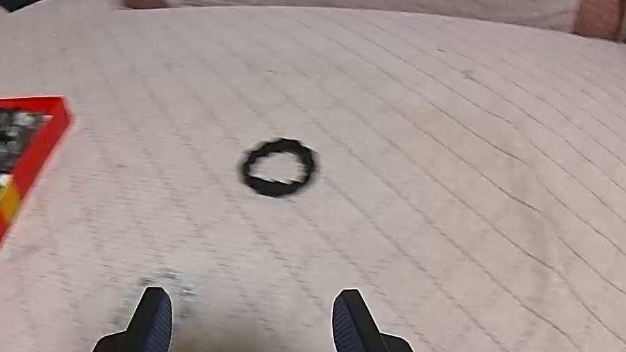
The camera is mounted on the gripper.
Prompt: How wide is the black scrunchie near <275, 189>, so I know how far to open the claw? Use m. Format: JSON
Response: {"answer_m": 0.059}

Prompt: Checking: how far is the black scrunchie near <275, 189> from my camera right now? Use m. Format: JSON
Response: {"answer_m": 0.316}

